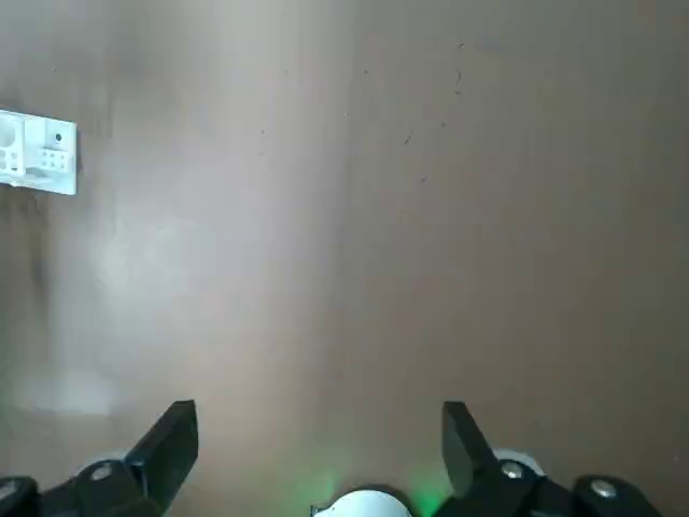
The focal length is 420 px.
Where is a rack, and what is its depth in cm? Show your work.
Position in the image: (38, 152)
Opposite edges: (38, 116), (38, 190)
Size in pixels = 190 − 116 = 74 px
Real size ≈ 9.9 cm
Depth = focal length × real size ÷ size in pixels = 420 × 9.9 ÷ 74 = 56.2 cm
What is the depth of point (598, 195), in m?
0.545
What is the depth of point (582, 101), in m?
0.520
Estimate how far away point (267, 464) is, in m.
0.672
